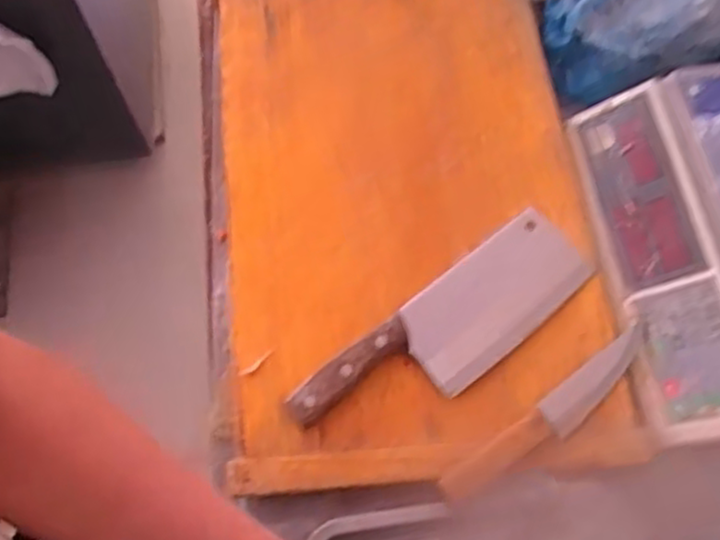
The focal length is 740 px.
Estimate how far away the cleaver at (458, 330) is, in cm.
67.6
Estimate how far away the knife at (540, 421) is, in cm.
64.3
